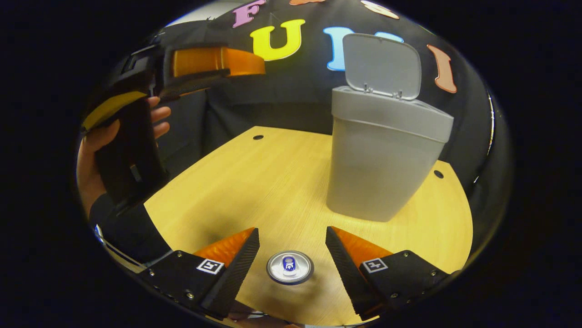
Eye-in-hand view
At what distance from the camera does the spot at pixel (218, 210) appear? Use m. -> I'd estimate 0.314 m.
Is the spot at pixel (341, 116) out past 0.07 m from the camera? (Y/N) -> Y.
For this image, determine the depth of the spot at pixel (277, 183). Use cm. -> 38.7 cm.
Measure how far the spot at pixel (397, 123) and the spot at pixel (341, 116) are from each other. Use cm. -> It comes to 7.5 cm.
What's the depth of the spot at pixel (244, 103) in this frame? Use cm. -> Close to 70.6 cm.
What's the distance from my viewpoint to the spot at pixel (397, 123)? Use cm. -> The depth is 13.6 cm.
